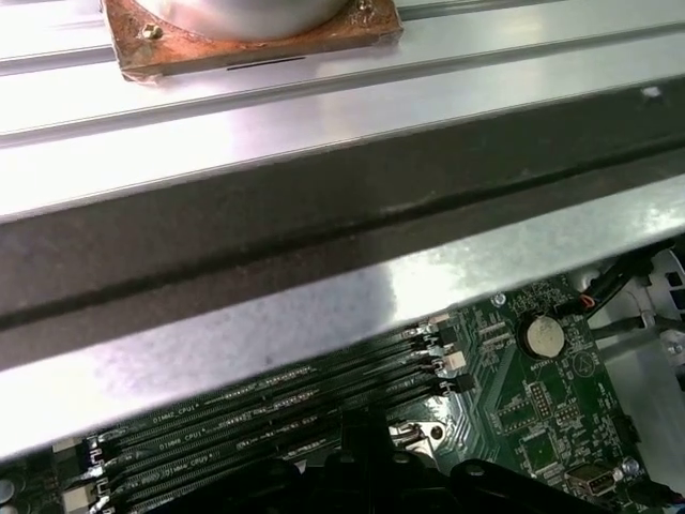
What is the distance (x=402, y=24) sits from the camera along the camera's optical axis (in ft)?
0.850

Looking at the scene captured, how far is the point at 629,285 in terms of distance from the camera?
246 millimetres

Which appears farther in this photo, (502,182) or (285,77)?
(285,77)

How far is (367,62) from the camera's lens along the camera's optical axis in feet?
0.814

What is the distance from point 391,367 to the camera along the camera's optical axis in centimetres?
18.7

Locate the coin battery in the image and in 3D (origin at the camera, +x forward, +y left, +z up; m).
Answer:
(541, 337), at (0.201, -0.095, -0.036)

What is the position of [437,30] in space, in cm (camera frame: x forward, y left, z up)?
(26.3, -6.0, 14.4)

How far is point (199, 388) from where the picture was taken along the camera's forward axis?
36 millimetres

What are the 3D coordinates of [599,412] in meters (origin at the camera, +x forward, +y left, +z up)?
(0.205, -0.127, -0.074)

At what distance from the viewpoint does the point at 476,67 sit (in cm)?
26.2

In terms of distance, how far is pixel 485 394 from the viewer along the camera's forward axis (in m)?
0.195

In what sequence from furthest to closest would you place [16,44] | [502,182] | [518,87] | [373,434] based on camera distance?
1. [518,87]
2. [16,44]
3. [373,434]
4. [502,182]

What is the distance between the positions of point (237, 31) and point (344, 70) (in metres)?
0.062

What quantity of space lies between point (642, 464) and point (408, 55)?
0.823 feet

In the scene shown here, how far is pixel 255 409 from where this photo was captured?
0.571 ft

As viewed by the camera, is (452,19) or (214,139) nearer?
(214,139)

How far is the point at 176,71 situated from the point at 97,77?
1.53 inches

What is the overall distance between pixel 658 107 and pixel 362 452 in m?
0.100
